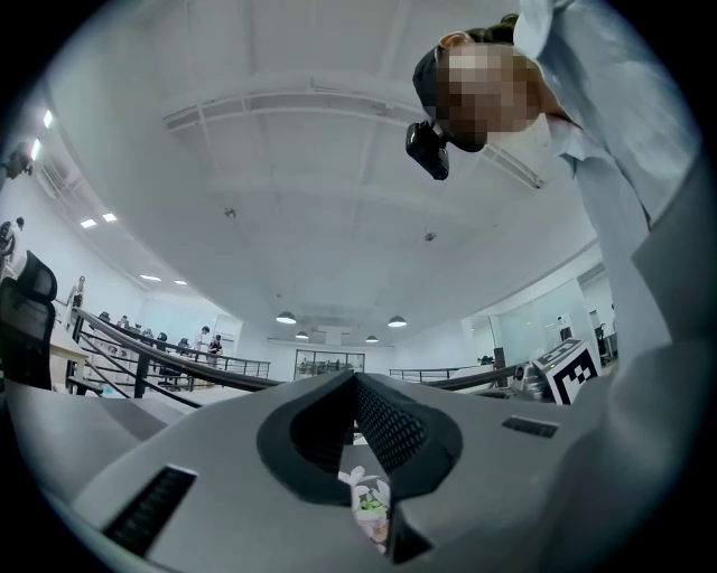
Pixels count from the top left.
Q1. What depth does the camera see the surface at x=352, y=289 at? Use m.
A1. 5.12 metres

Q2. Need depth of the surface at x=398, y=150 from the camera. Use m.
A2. 1.91 metres

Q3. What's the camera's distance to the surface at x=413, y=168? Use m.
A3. 2.13 metres

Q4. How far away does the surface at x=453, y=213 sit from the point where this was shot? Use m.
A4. 2.75 metres

